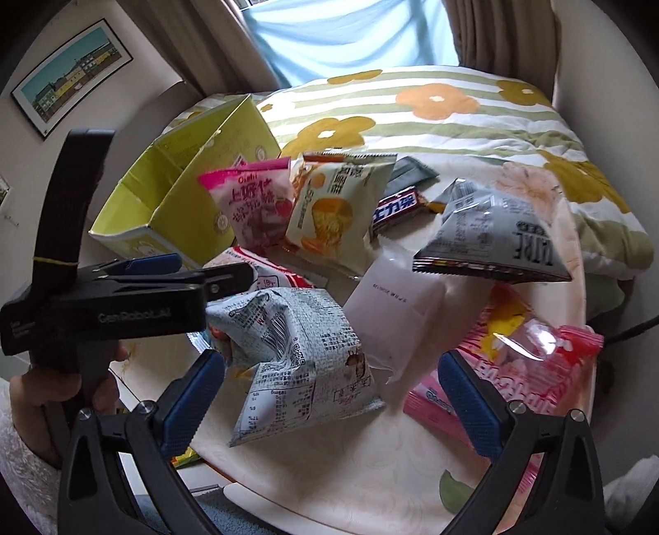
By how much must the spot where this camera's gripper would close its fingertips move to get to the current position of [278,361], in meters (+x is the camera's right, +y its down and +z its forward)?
(-0.033, 0.012, 0.016)

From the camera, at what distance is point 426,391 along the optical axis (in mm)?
157

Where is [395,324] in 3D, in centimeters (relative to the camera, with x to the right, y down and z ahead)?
(4.8, 3.3, 18.3)

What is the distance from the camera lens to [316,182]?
0.712 feet

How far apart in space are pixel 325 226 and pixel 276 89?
1557 millimetres

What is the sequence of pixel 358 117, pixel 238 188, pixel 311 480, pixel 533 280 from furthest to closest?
pixel 358 117 > pixel 238 188 > pixel 311 480 > pixel 533 280

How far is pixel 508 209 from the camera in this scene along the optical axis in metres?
0.14

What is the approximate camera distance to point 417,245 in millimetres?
230

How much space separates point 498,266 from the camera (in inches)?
5.54

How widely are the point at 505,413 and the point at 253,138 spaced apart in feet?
1.23

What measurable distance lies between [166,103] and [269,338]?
1689mm

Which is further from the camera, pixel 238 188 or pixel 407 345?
pixel 238 188

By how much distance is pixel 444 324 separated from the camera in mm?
190

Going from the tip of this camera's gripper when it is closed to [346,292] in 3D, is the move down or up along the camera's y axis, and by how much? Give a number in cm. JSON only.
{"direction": "up", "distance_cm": 2.5}

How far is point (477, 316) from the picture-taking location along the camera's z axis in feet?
0.59

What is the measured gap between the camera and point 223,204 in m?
0.24

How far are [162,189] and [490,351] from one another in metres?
0.61

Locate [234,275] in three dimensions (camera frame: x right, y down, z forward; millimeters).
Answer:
(-53, -3, 132)

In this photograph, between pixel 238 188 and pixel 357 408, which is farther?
pixel 238 188

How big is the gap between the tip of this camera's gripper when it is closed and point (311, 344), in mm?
15

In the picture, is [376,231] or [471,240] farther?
[376,231]

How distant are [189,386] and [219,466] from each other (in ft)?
0.65

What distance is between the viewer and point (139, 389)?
0.26 metres

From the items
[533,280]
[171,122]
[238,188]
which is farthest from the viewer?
[171,122]

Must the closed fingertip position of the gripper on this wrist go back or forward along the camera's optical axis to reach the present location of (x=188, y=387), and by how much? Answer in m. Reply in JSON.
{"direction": "back", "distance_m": 0.050}

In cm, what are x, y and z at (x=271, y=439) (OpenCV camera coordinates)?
(-5.4, 14.3, 19.1)

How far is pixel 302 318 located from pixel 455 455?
0.16 metres
